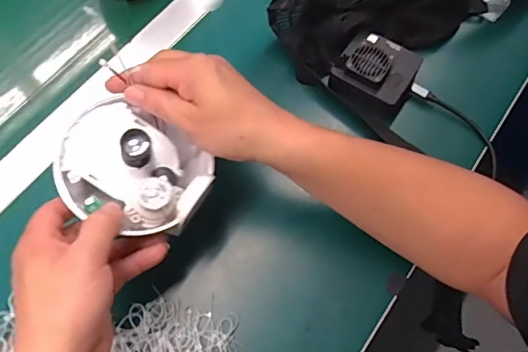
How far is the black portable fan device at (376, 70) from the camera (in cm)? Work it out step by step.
Edge pixels: (343, 50), (413, 85)
Actual size ≈ 8.2 cm
Apparent size = √((413 − 343)² + (85 − 50)²) = 78 px
Focal length ≈ 480 px
Depth = focal length × actual size / apparent size = 480 × 8.2 / 78 = 50.5 cm
